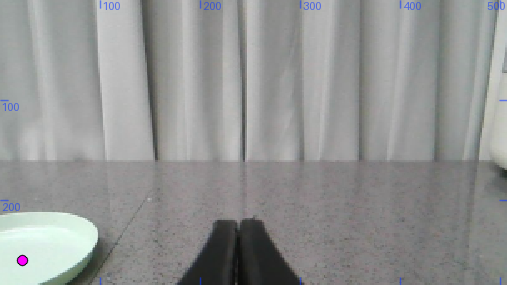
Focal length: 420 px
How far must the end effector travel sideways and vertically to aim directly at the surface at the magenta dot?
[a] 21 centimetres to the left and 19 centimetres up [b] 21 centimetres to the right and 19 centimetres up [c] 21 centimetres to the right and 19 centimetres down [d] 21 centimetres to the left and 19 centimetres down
[d]

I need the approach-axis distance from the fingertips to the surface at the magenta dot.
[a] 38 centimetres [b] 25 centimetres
[b]

